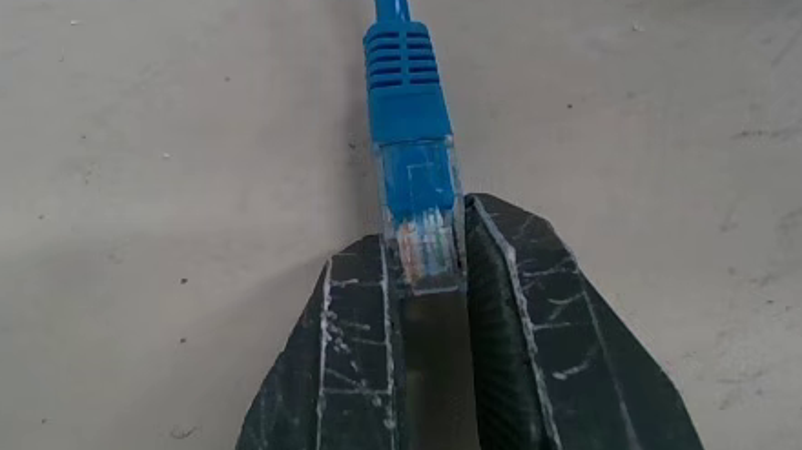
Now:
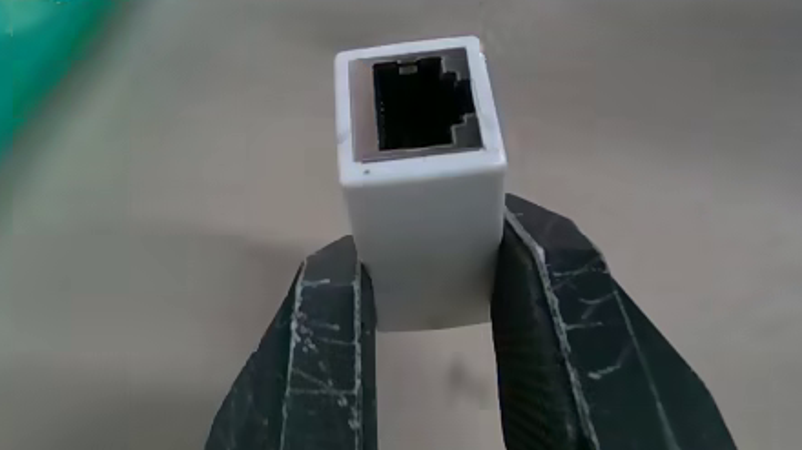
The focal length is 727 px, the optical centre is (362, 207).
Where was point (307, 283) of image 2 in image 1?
on the gripper
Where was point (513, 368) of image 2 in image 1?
on the gripper
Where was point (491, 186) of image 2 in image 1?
moved
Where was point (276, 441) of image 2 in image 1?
on the gripper
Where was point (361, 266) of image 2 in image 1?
on the gripper
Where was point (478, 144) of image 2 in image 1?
moved
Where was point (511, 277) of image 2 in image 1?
on the gripper
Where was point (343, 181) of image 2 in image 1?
moved
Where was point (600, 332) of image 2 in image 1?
on the gripper
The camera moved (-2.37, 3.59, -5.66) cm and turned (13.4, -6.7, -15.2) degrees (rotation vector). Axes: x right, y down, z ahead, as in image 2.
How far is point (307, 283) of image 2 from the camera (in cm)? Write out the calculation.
In image 1: it moves with the camera, so can't triangulate
Estimated depth ≈ 8.2 cm
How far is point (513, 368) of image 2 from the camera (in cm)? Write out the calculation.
In image 1: it moves with the camera, so can't triangulate
Estimated depth ≈ 7.7 cm
